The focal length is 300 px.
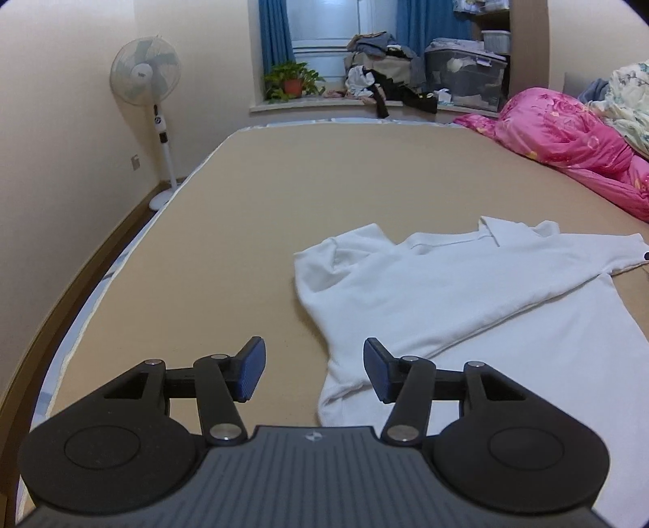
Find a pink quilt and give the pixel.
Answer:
(576,150)

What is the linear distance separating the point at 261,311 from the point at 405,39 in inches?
107.83

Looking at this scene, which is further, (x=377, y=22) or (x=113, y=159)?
(x=377, y=22)

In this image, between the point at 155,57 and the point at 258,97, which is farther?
the point at 258,97

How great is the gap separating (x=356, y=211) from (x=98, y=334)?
0.483 meters

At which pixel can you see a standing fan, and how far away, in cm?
(146, 77), 128.6 cm

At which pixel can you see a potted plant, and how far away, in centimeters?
[292, 81], 197.3 centimeters

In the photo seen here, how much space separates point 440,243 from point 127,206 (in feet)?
6.117

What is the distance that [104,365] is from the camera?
292 mm

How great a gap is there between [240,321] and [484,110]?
91.79 inches

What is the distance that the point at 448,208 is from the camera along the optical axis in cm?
57.4

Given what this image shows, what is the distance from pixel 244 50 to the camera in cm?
155.7

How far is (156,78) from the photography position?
1328mm

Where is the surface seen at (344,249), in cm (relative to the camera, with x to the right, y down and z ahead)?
(3.6, -3.2, 40.6)

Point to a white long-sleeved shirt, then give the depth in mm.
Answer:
[467,301], 339 mm

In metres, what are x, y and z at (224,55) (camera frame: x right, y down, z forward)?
(-0.610, -1.429, 1.550)

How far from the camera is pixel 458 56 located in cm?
160.1

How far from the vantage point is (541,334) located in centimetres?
28.9

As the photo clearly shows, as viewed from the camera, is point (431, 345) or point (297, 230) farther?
point (297, 230)

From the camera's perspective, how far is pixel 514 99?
119.3cm

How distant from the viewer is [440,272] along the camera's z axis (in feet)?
1.289
